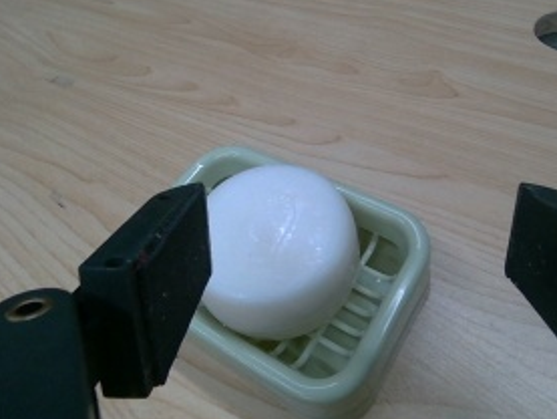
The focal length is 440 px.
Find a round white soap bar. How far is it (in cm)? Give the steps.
Location: (280, 220)
Edges: (277, 339), (285, 166)
Span in the image = sqrt((285 - 277)^2 + (339 - 166)^2) = 173 px
True span ≈ 6.5 cm
Depth = focal length * true span / span in the image = 440 * 6.5 / 173 = 16.5 cm
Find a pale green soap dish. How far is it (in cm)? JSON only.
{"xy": [318, 369], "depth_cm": 16.0}
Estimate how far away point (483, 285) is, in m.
0.190
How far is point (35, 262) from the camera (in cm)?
23.1
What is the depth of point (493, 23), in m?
0.302
